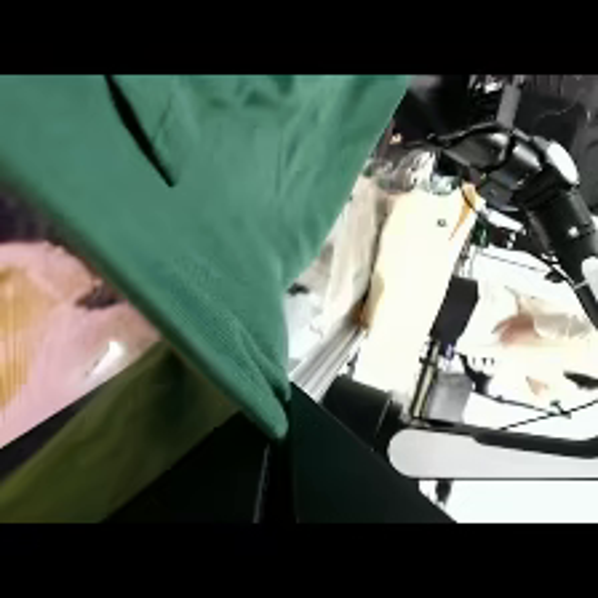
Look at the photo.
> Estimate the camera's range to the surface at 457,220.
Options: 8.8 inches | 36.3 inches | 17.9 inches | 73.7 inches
36.3 inches
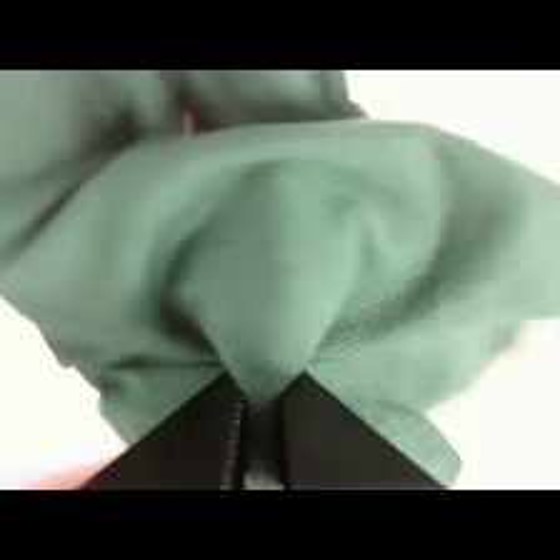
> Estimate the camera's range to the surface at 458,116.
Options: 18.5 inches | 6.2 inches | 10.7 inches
10.7 inches
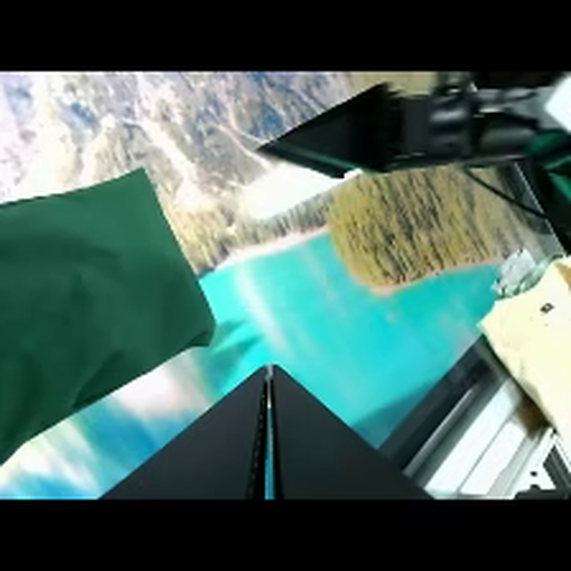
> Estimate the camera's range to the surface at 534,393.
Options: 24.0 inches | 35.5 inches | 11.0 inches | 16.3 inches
35.5 inches
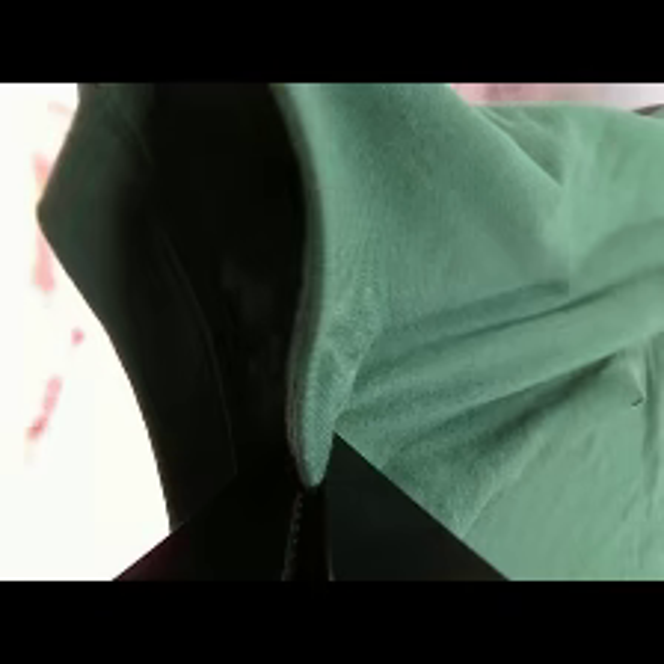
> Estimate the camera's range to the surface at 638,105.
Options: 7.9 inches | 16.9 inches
16.9 inches
